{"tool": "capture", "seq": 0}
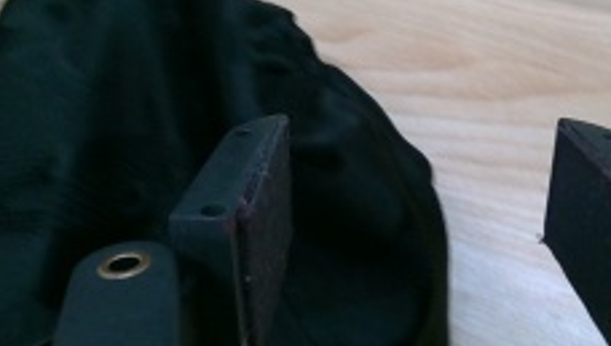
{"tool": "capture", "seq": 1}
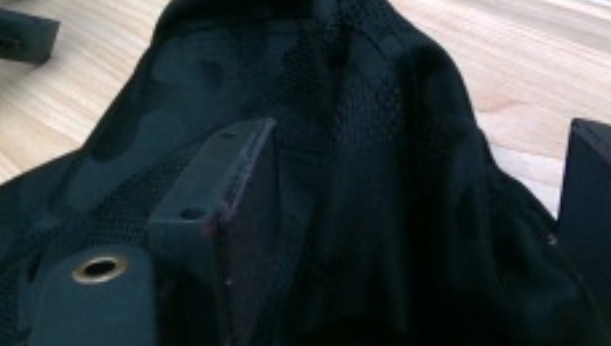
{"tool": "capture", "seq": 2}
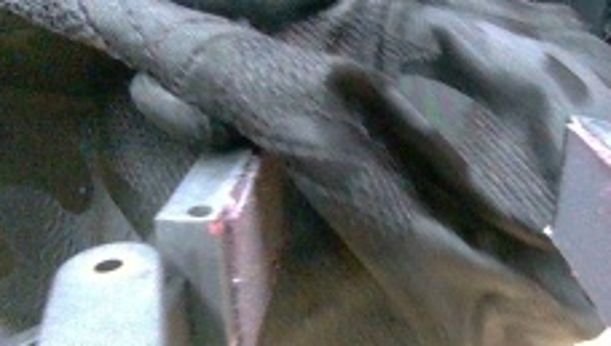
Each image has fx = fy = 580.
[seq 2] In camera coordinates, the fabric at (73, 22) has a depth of 0.093 m.
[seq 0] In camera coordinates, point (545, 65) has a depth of 0.223 m.
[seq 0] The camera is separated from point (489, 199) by 0.192 m.
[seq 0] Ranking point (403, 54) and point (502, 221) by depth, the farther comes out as point (403, 54).
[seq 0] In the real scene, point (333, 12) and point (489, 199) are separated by 0.125 m, point to point.
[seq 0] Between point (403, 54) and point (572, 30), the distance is 0.072 m.
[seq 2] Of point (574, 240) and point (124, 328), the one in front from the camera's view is point (124, 328).
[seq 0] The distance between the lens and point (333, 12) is 0.271 m.
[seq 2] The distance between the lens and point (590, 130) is 0.091 m.
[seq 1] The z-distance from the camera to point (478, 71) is 0.246 m.
